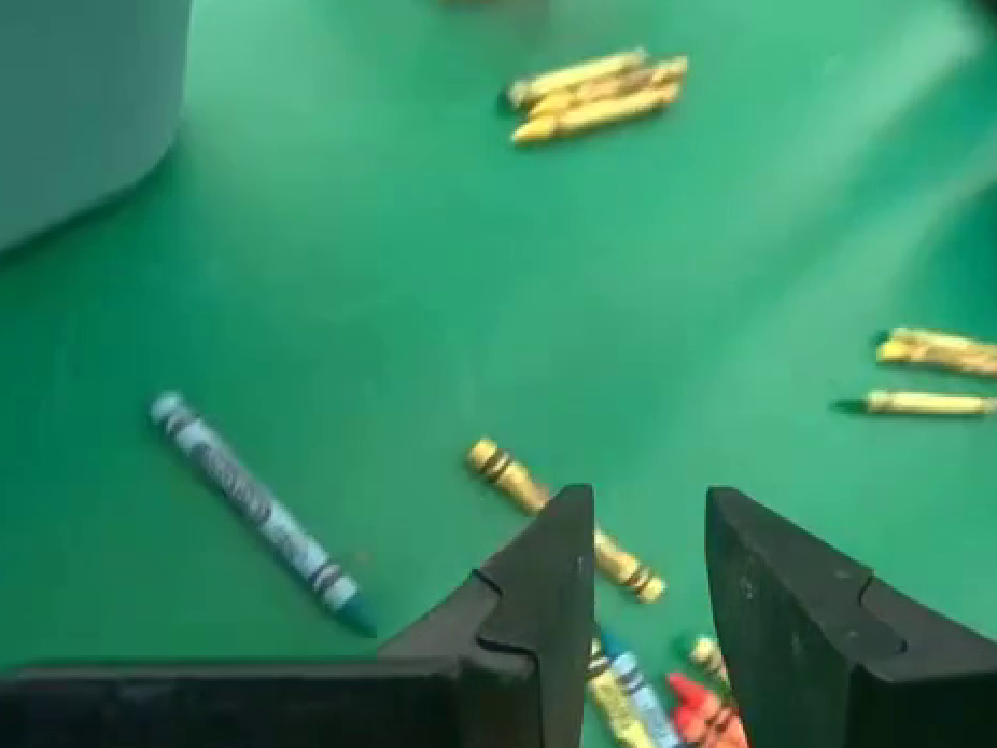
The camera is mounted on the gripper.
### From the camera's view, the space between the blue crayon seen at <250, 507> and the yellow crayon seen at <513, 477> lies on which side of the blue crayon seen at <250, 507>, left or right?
Right

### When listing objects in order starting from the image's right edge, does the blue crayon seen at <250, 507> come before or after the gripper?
After

